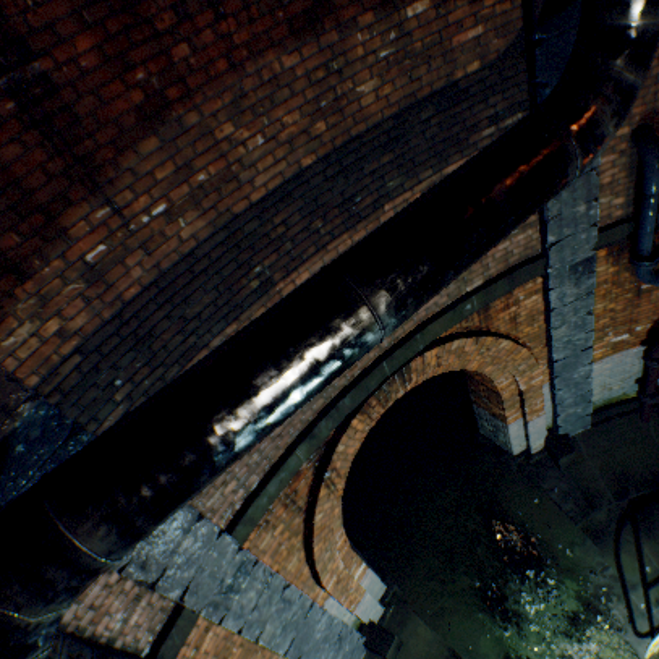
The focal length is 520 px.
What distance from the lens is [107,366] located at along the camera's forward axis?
3955mm

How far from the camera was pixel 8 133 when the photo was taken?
3.16 meters

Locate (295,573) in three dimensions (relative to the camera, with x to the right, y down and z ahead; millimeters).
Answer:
(-381, 3006, 6411)

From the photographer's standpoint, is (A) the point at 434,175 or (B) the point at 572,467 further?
(B) the point at 572,467

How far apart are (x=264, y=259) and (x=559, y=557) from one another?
24.1 feet

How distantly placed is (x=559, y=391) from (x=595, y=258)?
2.65 metres

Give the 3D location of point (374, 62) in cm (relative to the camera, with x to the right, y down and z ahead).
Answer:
(39, -217, 424)

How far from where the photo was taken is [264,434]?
3.20 metres

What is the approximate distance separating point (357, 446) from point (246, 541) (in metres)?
1.74

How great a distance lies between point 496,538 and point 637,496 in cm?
258

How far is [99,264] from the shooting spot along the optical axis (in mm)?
3710

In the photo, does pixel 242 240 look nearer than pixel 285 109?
No

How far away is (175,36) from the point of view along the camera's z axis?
3490 mm

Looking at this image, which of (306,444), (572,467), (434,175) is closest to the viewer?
(434,175)

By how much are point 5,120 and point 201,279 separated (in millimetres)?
1564

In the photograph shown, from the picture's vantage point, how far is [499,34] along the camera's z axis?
4459 mm

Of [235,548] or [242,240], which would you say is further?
[235,548]

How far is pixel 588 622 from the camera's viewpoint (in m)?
7.77

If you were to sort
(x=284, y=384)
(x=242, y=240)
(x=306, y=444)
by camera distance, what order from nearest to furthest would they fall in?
(x=284, y=384) → (x=242, y=240) → (x=306, y=444)

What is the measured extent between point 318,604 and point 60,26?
6397mm

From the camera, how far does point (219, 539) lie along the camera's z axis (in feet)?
16.2

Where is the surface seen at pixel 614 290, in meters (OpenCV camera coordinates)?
(4.10, -0.55, 6.96)

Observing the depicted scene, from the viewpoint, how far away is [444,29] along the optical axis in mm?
4297
